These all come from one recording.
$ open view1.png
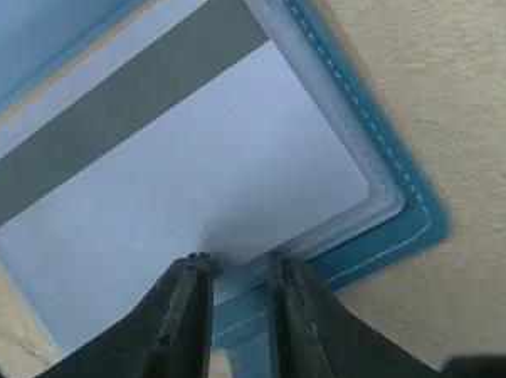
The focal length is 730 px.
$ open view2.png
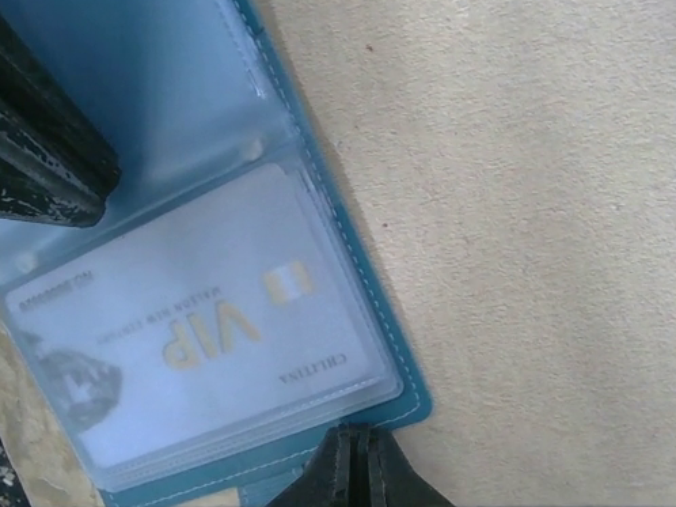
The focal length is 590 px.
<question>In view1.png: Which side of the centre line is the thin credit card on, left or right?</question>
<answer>left</answer>
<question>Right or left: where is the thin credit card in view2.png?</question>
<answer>left</answer>
